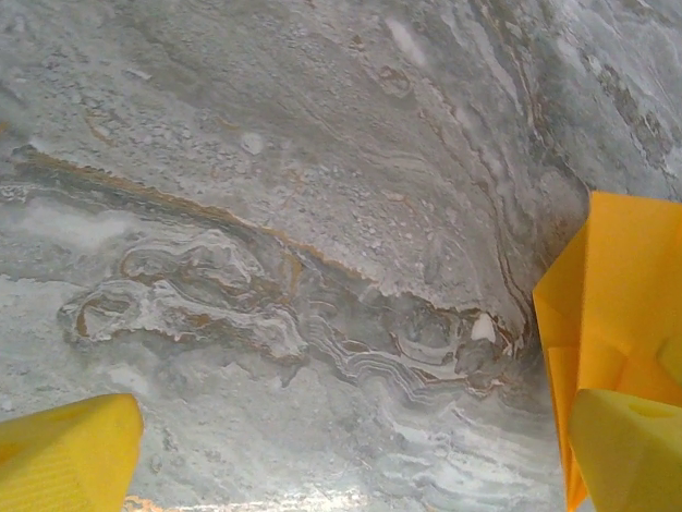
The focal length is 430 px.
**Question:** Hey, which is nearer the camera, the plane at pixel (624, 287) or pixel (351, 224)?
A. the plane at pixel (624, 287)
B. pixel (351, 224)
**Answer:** B

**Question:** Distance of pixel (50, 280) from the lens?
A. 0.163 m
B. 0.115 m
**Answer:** A

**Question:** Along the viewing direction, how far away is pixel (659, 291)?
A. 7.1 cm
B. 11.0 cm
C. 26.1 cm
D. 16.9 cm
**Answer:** C

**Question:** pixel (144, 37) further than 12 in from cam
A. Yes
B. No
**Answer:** B

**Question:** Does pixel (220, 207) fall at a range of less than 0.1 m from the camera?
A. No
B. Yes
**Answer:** A

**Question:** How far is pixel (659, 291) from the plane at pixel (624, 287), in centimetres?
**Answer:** 2.3 cm

